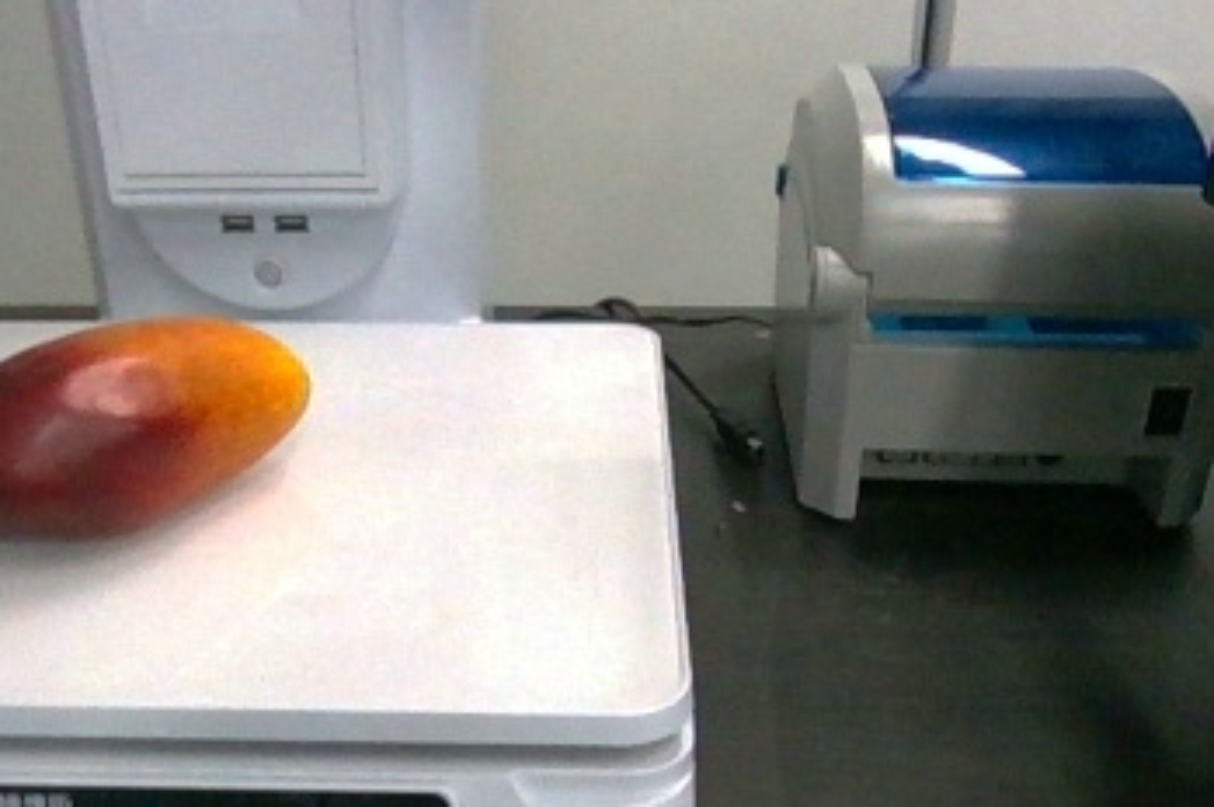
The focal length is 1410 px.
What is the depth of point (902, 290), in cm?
55.0
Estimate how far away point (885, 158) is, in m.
0.542
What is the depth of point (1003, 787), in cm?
45.3
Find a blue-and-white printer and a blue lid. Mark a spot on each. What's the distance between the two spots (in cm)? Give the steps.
Blue-and-white printer: at (1017, 293), depth ≈ 54.8 cm
Blue lid: at (1132, 109), depth ≈ 55.6 cm
Offset in the image plane ≈ 9.0 cm
Depth offset = 55.6 - 54.8 = 0.8 cm
Total distance = √(offset in the image plane² + depth offset²) = √(9.0² + 0.8²) = 9.0 cm
